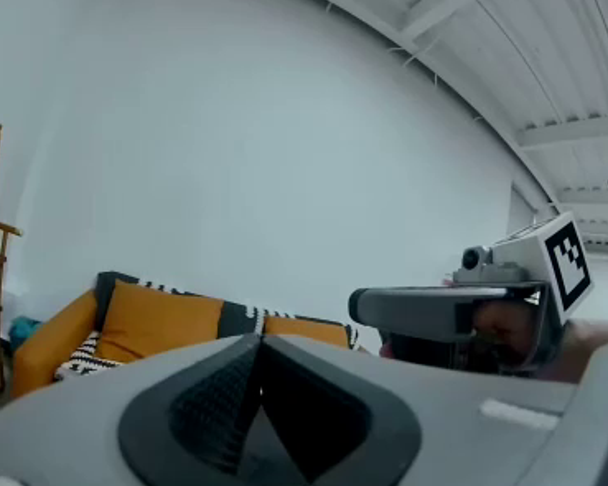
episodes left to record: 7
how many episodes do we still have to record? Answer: 7 episodes
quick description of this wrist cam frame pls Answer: A dark gripper tip is in the foreground, with an orange sofa with black-and-white patterned fabric against a plain pale wall, and a hand holding a device with a black-and-white marker cube on the right.
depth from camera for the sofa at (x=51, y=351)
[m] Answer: 0.51
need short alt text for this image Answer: Gripper view of orange sofa and handheld device with marker
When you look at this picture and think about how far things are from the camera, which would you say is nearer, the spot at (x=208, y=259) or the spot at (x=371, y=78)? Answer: spot at (x=208, y=259)
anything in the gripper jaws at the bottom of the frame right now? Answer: No, nothing visible in them
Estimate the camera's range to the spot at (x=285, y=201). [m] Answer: 1.41
